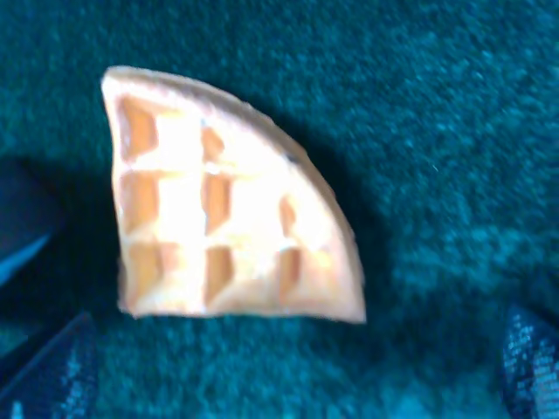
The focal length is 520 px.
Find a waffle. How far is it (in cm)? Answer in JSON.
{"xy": [233, 227], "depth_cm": 16.2}
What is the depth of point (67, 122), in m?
0.186
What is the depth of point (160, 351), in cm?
20.8
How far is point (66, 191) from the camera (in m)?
0.192
